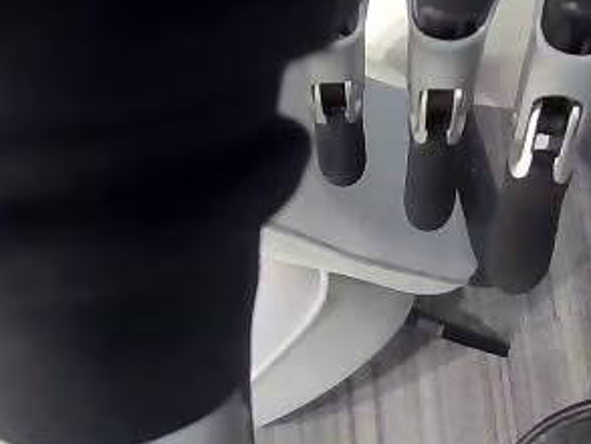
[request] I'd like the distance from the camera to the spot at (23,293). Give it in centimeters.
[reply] 5.1 centimeters
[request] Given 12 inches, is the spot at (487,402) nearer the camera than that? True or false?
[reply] false
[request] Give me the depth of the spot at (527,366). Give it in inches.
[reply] 27.7 inches
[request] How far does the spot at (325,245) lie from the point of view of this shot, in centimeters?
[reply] 50.3 centimeters
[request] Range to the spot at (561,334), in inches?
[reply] 27.0 inches
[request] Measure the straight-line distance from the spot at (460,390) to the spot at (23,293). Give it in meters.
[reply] 0.771 meters
